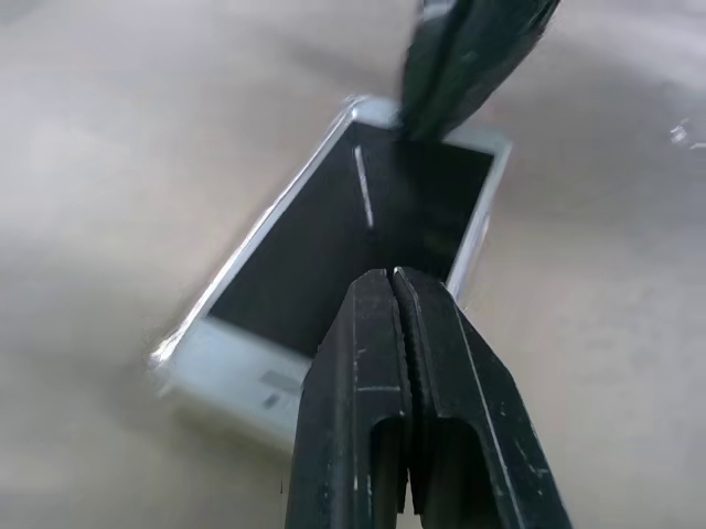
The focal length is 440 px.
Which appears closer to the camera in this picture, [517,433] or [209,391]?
[517,433]

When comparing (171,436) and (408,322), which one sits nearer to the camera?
(408,322)

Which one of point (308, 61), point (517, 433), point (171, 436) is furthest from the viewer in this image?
point (308, 61)

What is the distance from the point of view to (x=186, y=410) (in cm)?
9.8

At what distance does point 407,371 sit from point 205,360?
0.06 metres

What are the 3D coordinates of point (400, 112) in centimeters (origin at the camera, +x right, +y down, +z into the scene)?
(1.5, -4.9, 13.9)

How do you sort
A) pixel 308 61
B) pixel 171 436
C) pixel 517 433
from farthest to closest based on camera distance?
pixel 308 61
pixel 171 436
pixel 517 433

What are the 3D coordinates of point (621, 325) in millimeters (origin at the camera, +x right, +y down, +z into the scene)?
(76, 17, 121)

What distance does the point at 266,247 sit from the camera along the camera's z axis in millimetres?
122

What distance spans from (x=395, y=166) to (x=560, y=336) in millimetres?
69

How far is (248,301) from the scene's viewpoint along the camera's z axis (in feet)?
0.36

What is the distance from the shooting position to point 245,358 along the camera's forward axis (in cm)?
10.1

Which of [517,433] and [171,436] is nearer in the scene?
[517,433]

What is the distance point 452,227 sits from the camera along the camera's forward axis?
127 mm

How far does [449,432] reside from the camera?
5.6 cm

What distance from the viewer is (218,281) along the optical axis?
0.12m

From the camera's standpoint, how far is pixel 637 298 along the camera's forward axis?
12.7 centimetres

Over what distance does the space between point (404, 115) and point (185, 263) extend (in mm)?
80

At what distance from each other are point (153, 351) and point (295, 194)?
0.06 metres

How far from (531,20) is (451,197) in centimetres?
5.0

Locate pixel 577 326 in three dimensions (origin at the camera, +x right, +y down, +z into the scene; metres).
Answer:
(0.062, 0.017, 0.119)

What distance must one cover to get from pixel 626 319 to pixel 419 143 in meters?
0.08

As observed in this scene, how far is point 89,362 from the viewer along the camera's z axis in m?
0.10
